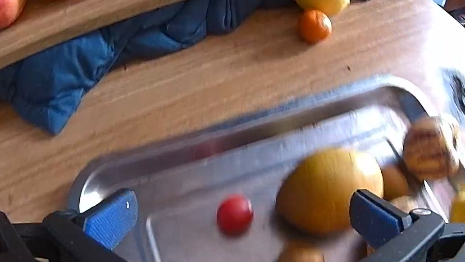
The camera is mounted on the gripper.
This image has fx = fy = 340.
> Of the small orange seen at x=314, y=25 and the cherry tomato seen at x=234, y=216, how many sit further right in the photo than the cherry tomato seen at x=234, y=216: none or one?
one
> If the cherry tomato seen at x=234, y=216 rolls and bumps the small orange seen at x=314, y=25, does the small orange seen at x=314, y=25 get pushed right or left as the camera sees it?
right
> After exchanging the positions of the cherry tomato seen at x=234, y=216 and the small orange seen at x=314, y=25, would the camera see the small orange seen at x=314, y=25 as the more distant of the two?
no
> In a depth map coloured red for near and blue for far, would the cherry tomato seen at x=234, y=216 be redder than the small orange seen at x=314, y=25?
yes
